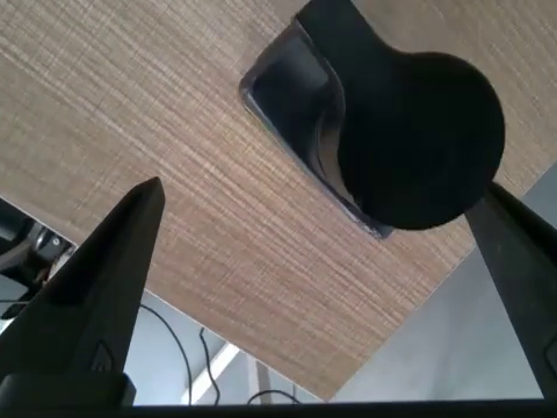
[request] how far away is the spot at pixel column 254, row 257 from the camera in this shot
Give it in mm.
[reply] 212
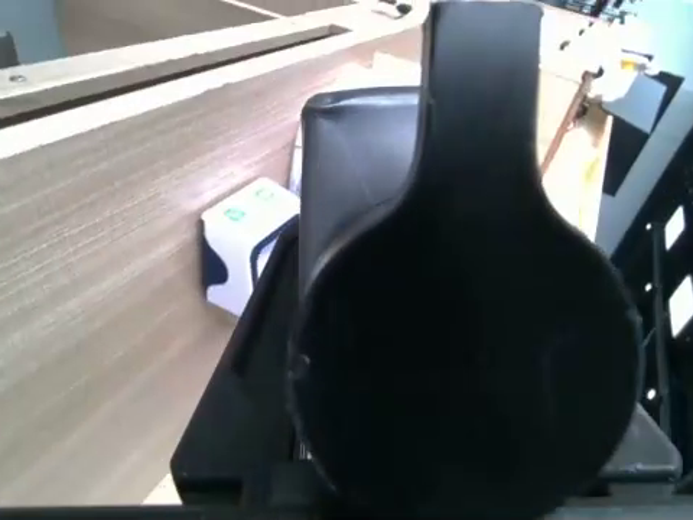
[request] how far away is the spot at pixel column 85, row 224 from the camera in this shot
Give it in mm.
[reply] 323
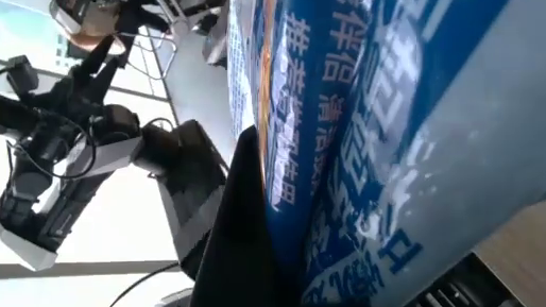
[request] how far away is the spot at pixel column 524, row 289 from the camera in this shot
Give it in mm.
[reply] 301
